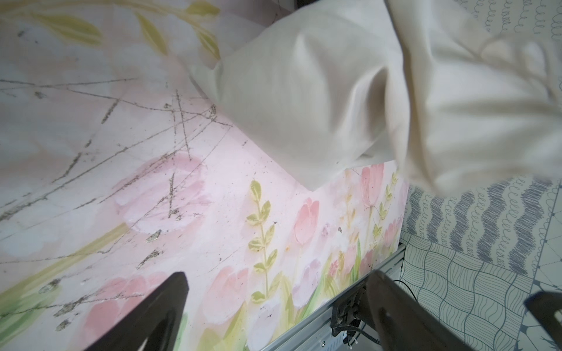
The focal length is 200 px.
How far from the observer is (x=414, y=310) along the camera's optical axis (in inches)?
2.68

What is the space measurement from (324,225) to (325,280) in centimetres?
10.7

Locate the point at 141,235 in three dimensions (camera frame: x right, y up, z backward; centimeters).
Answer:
(-11.1, -5.0, -16.1)

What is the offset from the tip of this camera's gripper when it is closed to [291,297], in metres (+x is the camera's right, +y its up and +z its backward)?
(0.021, -0.133, -0.209)

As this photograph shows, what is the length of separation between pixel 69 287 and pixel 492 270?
81.0cm

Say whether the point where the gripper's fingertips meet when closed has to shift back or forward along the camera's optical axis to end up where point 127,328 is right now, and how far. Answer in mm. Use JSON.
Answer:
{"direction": "back", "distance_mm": 32}

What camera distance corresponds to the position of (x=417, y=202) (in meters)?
0.637

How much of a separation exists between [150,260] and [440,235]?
74.0cm

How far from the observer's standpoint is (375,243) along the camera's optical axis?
0.488 meters

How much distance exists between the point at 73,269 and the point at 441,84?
26.1cm

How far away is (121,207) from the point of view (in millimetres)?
150

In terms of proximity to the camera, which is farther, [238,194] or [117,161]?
[238,194]

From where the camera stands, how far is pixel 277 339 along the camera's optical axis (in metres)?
0.300

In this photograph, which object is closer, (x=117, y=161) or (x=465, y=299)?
(x=117, y=161)

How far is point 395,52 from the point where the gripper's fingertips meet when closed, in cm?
13.0

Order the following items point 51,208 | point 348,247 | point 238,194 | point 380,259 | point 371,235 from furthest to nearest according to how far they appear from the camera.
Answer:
point 380,259 > point 371,235 > point 348,247 > point 238,194 > point 51,208

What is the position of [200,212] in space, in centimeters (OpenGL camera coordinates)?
(-7.4, -3.8, -19.0)

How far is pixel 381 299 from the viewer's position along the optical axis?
0.276 ft

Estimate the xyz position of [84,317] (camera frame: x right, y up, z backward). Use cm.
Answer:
(-14.3, -10.2, -14.6)

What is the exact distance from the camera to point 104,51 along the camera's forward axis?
5.13 inches

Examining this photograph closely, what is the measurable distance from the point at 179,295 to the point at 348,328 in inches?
18.09

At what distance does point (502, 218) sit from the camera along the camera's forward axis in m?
0.493

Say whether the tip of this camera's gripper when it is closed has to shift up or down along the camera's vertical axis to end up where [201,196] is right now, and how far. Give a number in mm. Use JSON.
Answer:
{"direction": "up", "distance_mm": 27}

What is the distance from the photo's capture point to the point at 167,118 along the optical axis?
15.9 cm

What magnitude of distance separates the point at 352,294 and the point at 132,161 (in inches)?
18.24

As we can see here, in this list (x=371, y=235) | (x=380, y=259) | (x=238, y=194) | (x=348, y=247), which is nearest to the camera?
(x=238, y=194)

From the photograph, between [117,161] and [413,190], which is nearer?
[117,161]
